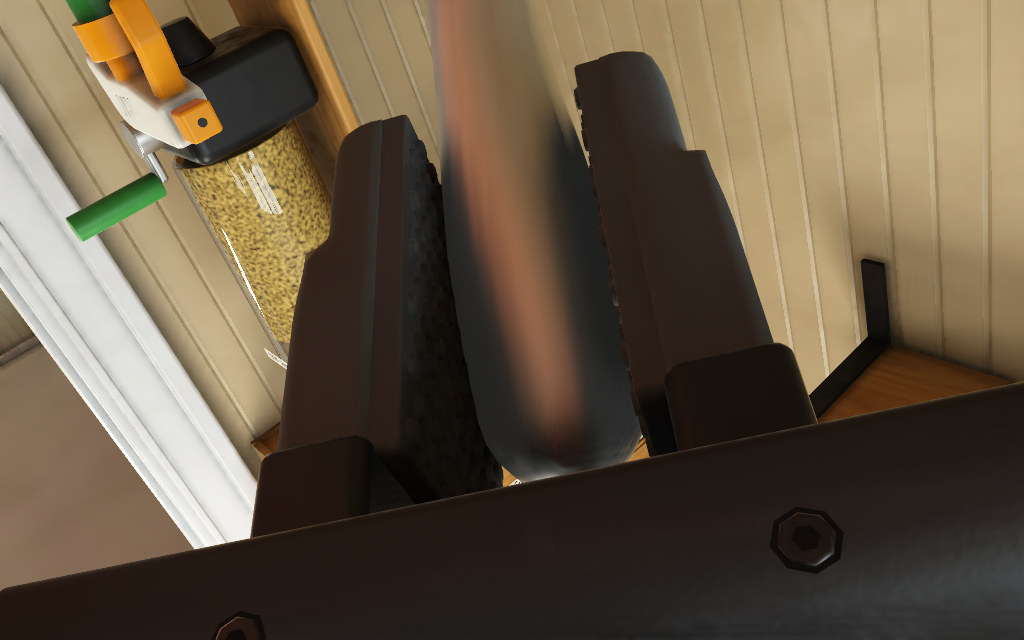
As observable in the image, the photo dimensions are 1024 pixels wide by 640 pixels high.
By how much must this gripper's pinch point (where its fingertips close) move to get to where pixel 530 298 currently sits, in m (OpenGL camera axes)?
(0.000, -0.016, 0.024)

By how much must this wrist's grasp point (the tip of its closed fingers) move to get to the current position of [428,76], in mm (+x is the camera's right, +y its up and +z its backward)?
(-102, 272, -928)

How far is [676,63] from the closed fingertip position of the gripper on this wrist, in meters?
0.747

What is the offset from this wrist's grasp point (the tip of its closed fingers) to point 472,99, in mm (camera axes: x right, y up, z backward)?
(-7, 10, 15)

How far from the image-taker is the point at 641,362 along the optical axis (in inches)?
3.25

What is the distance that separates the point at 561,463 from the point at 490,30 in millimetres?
57

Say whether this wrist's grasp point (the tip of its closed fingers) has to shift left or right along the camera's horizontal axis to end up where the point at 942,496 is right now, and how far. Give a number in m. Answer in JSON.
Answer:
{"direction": "right", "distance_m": 0.027}

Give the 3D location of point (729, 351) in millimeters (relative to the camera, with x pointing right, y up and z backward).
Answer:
(20, -3, -80)

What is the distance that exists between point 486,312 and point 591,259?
15 mm

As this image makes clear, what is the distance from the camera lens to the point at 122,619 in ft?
0.238

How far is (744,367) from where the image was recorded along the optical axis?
77 millimetres

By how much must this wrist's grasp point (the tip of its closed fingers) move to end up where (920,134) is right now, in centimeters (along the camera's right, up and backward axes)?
(31.0, 12.3, -54.8)

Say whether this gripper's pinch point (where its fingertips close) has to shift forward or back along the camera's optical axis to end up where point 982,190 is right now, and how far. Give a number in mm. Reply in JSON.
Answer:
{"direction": "forward", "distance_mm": 535}

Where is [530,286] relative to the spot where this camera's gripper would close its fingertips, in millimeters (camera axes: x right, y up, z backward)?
(0, -15, 23)

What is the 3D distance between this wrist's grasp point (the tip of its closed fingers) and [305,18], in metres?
0.627

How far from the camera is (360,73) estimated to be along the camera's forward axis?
1002 mm

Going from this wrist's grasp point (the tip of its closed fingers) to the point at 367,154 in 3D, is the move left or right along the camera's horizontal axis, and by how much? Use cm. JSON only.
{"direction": "left", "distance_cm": 2.1}

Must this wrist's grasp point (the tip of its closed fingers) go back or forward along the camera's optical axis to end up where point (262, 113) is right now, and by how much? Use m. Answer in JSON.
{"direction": "forward", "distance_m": 0.579}

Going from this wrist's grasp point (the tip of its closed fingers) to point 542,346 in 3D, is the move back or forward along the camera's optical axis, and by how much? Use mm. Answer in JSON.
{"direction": "back", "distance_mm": 25}

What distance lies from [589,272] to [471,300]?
0.015 metres
